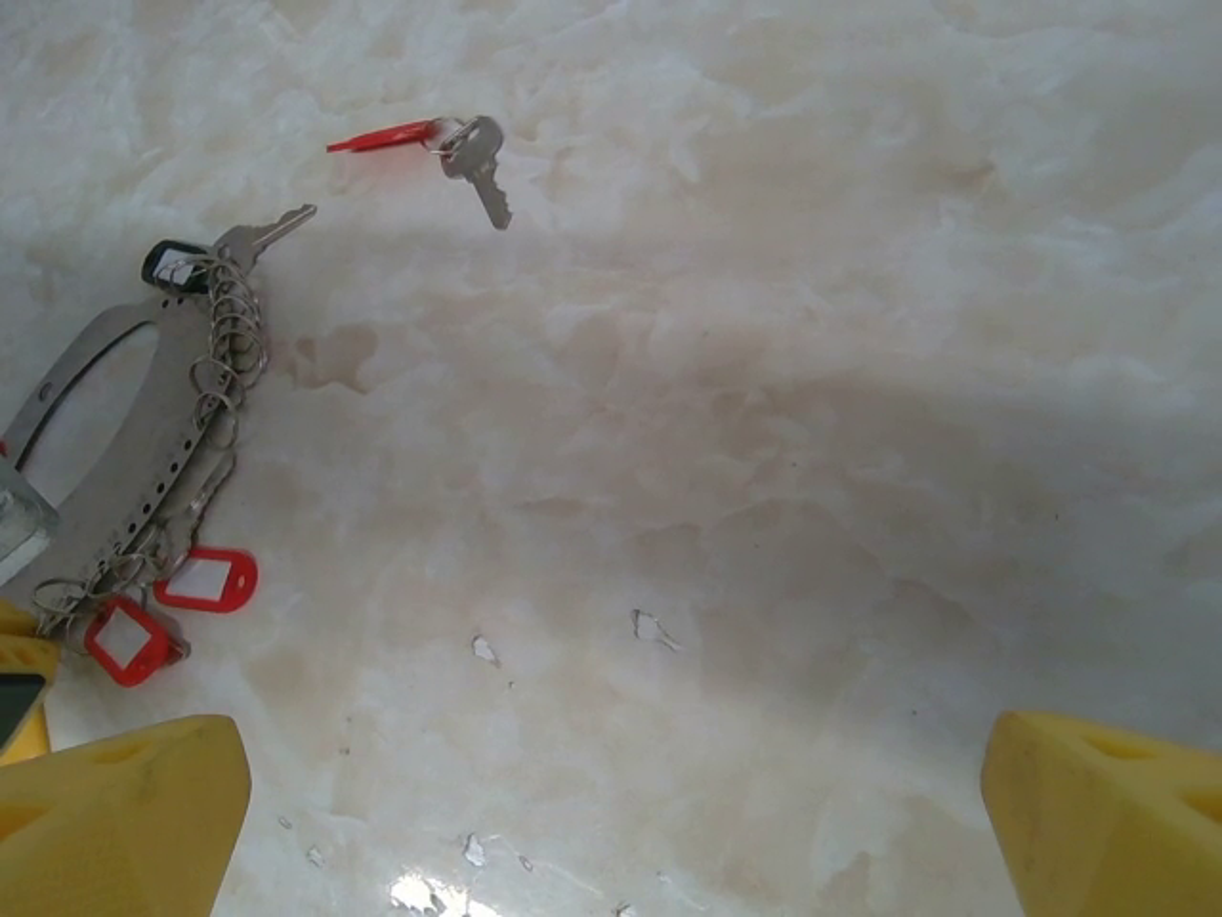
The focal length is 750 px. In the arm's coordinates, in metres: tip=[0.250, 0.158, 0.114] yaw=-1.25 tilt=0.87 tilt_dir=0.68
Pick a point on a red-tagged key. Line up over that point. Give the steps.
Red-tagged key: at (214, 581)
Going straight down, the gripper lands at: (779, 740)
Gap right in the picture ~ -0.199 m
Gap up in the picture ~ 0.055 m
Picture right, in the arm's axes = (cos(yaw), sin(yaw)) = (cos(-1.25), sin(-1.25)) = (0.315, -0.949)
Picture up, in the arm's axes = (-sin(yaw), cos(yaw)) = (0.949, 0.315)
Move = gap right * picture right + gap up * picture up = -0.199 * (0.315, -0.949) + 0.055 * (0.949, 0.315) = (-0.010, 0.206) m
New position = tip + move = (0.250, 0.158) + (-0.010, 0.206) = (0.240, 0.364) m
Length of the move = sqrt((-0.010)**2 + 0.206**2) = 0.206 m
Lined up to begin with (within 0.02 m)? 0.206 >= 0.02, so no
